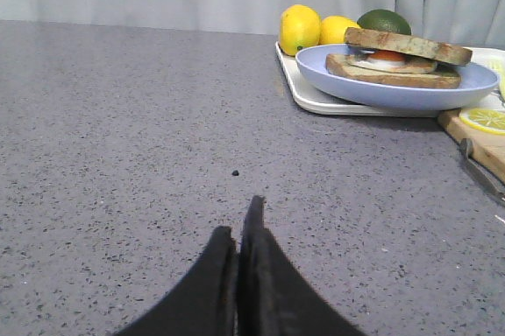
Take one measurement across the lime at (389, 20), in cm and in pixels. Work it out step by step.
Actual size: about 6.9 cm
Edges: (360, 16), (408, 24)
Size in the image = sqrt((408 - 360)^2 + (24 - 16)^2) = 49 px
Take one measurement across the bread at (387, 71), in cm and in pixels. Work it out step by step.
Actual size: about 15.7 cm
Edges: (325, 65), (460, 80)
Size in the image = sqrt((460 - 325)^2 + (80 - 65)^2) = 136 px
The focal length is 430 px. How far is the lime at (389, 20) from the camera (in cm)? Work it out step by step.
Distance from the camera = focal length * actual size / size in the image = 430 * 6.9 / 49 = 60.6 cm
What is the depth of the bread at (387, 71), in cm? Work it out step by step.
Distance from the camera = focal length * actual size / size in the image = 430 * 15.7 / 136 = 49.6 cm
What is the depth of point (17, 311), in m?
0.22
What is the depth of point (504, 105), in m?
0.51
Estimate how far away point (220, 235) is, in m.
0.12
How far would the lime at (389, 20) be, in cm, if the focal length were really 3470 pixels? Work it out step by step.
Distance from the camera = focal length * actual size / size in the image = 3470 * 6.9 / 49 = 488.6 cm
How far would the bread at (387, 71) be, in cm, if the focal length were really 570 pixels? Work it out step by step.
Distance from the camera = focal length * actual size / size in the image = 570 * 15.7 / 136 = 65.8 cm
